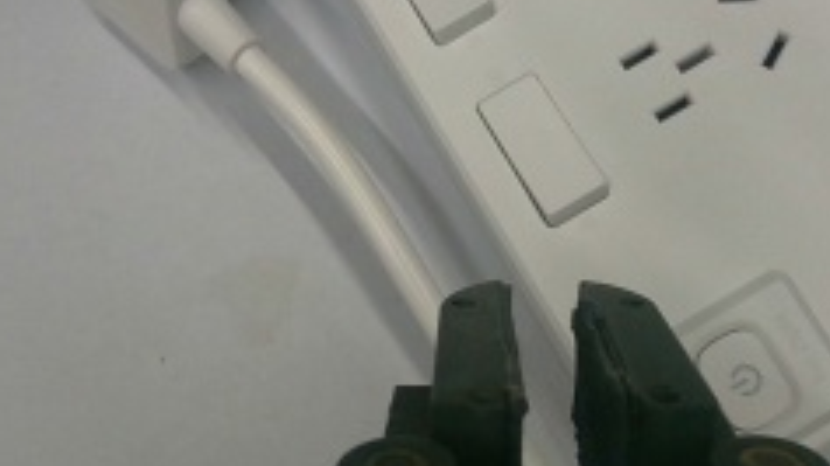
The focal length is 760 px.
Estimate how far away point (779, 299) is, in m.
0.142
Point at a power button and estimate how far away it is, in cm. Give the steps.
Location: (740, 369)
Edges: (721, 335), (772, 419)
Size in pixels = sqrt((772 - 721)^2 + (419 - 335)^2) = 98 px
Real size: about 1.8 cm
Depth = focal length * real size / size in pixels = 760 * 1.8 / 98 = 14.0 cm
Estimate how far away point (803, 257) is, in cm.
14.4
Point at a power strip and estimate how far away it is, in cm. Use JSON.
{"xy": [705, 152], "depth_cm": 14.8}
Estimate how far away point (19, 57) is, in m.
0.190
